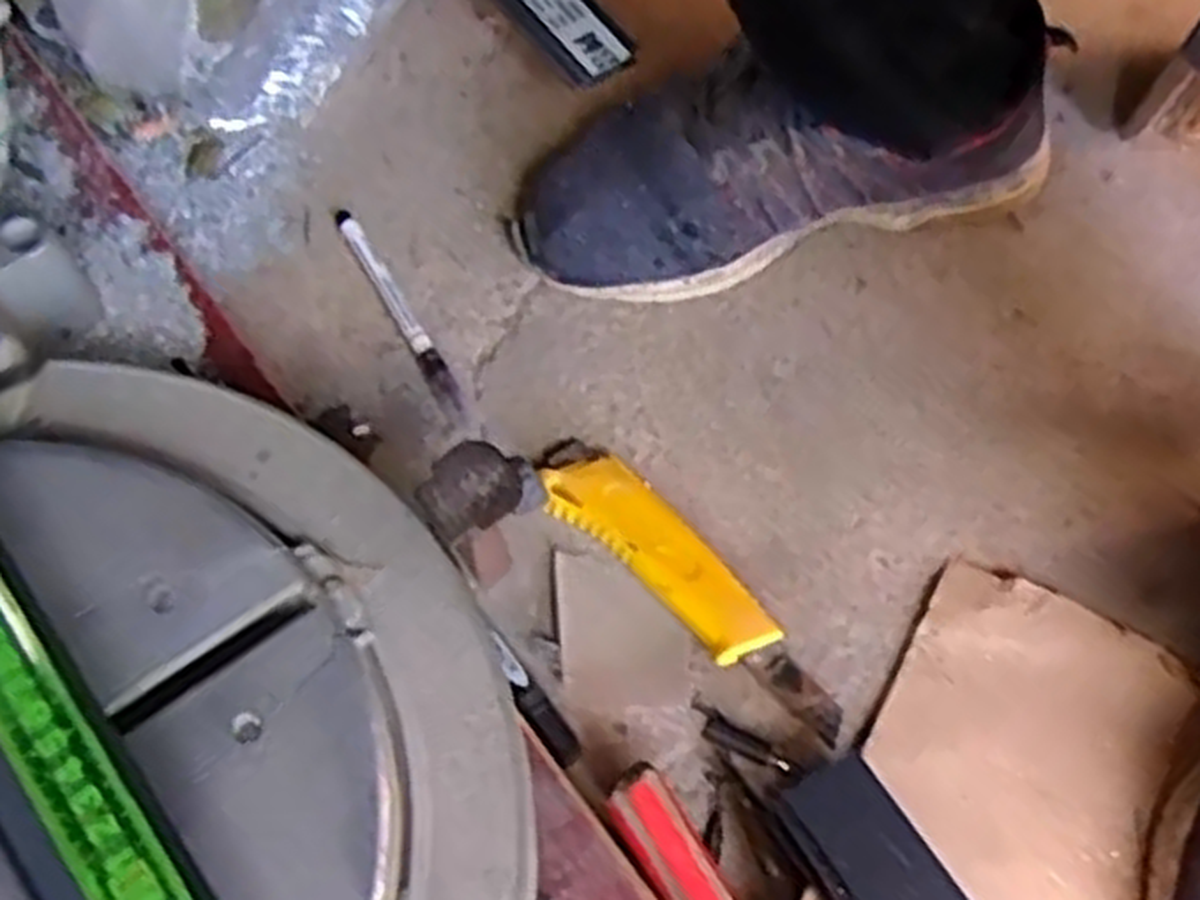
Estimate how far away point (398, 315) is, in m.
0.58
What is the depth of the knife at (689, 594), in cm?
52.2
